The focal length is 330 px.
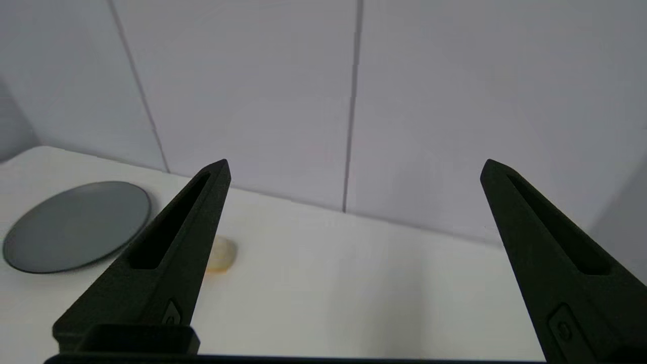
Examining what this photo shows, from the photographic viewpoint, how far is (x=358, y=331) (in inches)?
18.08

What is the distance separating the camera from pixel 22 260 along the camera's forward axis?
21.18 inches

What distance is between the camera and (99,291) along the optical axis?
71 mm

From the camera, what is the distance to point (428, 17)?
0.404 m

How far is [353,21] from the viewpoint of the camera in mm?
433

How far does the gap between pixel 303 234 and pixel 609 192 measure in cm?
48.2

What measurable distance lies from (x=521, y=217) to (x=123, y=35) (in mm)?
668

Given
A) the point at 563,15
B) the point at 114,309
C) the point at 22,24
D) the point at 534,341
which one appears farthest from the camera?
the point at 22,24

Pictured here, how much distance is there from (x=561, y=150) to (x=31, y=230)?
2.928 feet

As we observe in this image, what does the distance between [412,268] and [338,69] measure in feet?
1.128

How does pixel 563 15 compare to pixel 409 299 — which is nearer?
pixel 563 15

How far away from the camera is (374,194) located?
60.6cm

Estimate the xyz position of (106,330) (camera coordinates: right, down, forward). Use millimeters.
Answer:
(-41, 28, 60)

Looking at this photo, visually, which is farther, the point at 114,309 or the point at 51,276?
the point at 51,276

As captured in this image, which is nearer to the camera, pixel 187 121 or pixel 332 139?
pixel 332 139

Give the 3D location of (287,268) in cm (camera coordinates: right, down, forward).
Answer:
(-6.2, 14.3, 54.6)

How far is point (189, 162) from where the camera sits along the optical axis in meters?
0.706

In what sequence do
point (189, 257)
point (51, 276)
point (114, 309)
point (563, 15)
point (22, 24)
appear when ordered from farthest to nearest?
1. point (22, 24)
2. point (51, 276)
3. point (563, 15)
4. point (189, 257)
5. point (114, 309)

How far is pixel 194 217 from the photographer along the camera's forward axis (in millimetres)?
95

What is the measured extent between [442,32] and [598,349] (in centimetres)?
41.8

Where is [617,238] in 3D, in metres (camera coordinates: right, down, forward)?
(0.442, 0.085, 0.488)

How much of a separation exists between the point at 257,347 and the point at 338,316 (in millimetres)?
121

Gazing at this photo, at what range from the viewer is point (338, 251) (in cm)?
57.6
